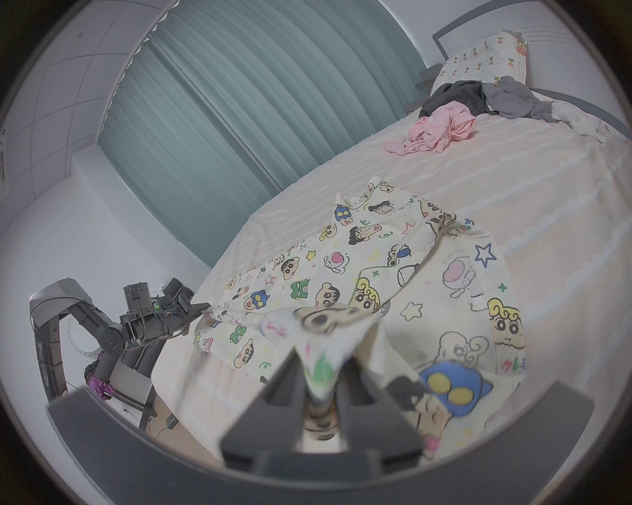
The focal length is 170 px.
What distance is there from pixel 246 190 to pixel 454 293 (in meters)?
1.75

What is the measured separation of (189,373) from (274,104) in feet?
5.48

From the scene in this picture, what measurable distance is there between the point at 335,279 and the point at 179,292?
2.34 metres

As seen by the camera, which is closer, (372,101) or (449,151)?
(449,151)

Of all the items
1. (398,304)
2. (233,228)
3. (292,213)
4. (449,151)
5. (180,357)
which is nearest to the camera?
(398,304)

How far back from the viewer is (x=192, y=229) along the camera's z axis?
183.2 centimetres

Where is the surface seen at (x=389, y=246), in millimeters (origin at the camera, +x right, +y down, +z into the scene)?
(107, -9, 233)

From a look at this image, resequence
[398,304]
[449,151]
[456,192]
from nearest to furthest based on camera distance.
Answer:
[398,304] → [456,192] → [449,151]

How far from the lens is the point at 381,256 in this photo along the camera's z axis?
0.758ft

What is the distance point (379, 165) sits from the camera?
0.49m

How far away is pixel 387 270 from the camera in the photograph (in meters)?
0.20

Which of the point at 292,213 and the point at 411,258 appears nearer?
the point at 411,258

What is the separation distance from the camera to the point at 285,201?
97.0cm

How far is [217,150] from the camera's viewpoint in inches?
51.14

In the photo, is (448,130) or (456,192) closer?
(456,192)

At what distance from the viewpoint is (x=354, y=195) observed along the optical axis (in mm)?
442

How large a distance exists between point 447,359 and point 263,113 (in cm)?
167.7

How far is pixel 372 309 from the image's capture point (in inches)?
7.23

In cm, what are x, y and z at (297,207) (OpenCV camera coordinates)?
(-7.5, -19.3, 70.6)

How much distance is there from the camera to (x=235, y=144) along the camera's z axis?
1276 mm

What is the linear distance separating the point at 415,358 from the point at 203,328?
16.67 inches

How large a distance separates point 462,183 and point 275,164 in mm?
1474

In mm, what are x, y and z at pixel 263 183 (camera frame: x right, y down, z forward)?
(-488, -651, 1500)
